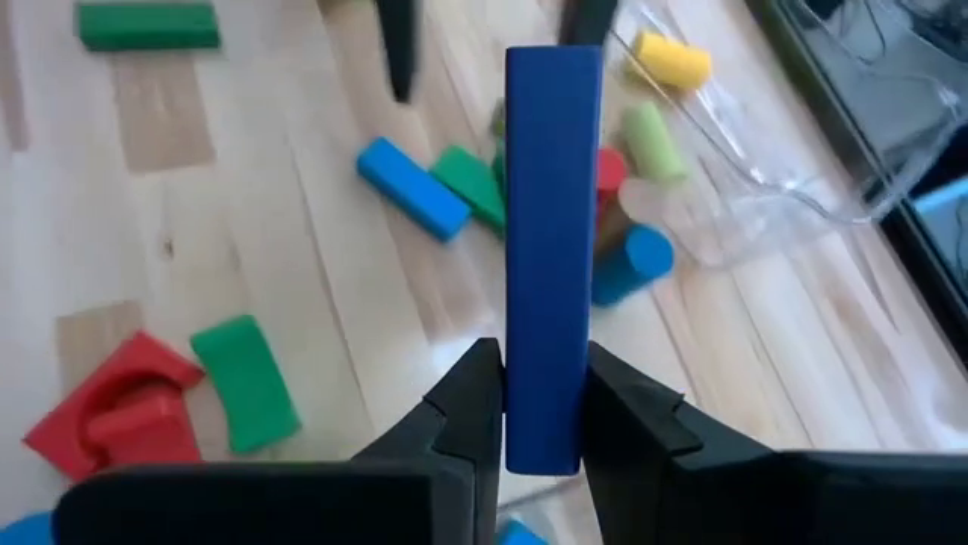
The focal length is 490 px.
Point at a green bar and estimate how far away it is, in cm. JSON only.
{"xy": [118, 28], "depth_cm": 29.0}
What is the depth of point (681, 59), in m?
0.384
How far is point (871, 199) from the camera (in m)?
0.418
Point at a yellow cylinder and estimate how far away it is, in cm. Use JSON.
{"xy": [676, 62], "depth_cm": 38.4}
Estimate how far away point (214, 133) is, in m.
0.297
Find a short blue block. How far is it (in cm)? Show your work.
Location: (404, 182)
Edges: (364, 148), (460, 228)
Apparent size = √((460 − 364)² + (228 − 148)²) = 125 px
Real size ≈ 7.8 cm
Distance from the camera = focal length × real size / apparent size = 490 × 7.8 / 125 = 30.6 cm
